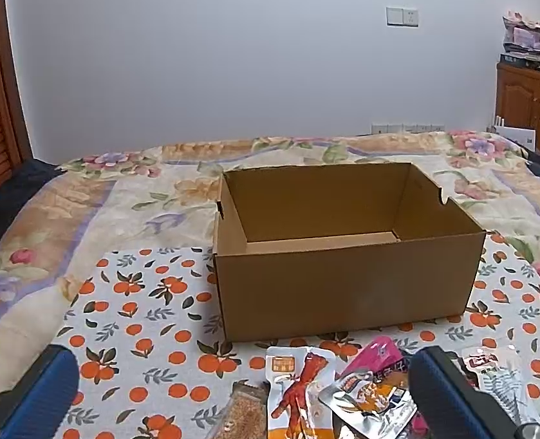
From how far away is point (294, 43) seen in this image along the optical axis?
1.750 metres

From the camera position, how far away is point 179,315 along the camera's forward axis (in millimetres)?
487

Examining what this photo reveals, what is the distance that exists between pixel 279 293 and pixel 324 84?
164.0cm

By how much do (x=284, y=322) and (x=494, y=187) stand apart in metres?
0.736

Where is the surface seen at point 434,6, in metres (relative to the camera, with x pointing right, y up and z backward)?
(0.847, 1.084, -1.682)

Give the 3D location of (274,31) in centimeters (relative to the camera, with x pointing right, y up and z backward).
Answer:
(3.1, 88.5, -172.0)

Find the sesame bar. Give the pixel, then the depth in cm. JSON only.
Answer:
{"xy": [237, 426], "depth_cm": 31.5}

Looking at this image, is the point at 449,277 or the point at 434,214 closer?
the point at 449,277

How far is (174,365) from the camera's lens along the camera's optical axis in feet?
1.344

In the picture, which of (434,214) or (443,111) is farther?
(443,111)

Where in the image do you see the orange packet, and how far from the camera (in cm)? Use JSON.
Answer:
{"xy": [300, 436], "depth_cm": 30.0}

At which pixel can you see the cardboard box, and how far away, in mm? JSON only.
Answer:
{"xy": [347, 252], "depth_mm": 389}

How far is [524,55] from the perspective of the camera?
1587 millimetres

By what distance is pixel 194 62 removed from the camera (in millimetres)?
1749

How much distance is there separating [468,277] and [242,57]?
5.301ft

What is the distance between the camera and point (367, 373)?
0.351m

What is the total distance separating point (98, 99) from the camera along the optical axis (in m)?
1.778

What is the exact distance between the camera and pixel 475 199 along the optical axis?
2.698 feet

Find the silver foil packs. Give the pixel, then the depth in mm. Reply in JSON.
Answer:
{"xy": [368, 403], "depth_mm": 319}

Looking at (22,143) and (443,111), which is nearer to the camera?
(22,143)

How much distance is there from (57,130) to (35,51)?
1.464 feet
